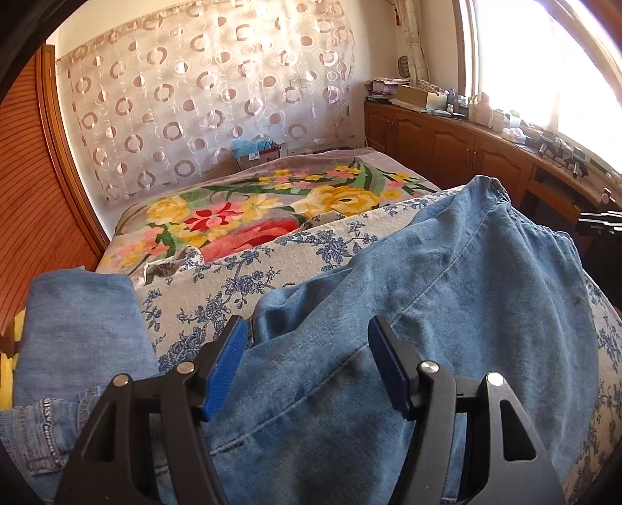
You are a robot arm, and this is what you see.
What is the distance between the camera and pixel x=431, y=84? In feet, please.
Answer: 4 feet
If I'm looking through this camera, how far away is the patterned curtain near x=210, y=89? In feet, please.
Answer: 4 feet
Quick one: depth of pixel x=157, y=166? In feet, please.
Answer: 5 feet
Find the difference in distance from the camera, pixel x=301, y=131 versus pixel x=134, y=96. In feet, please.
Answer: 2 feet
distance camera pixel x=399, y=182
In feet, please.
Answer: 3 feet
Estimate how far from the lens pixel x=283, y=152 is. In feet, please.
Answer: 6 feet
Tell me if pixel x=429, y=283 is beyond 1 foot from the camera.
Answer: no
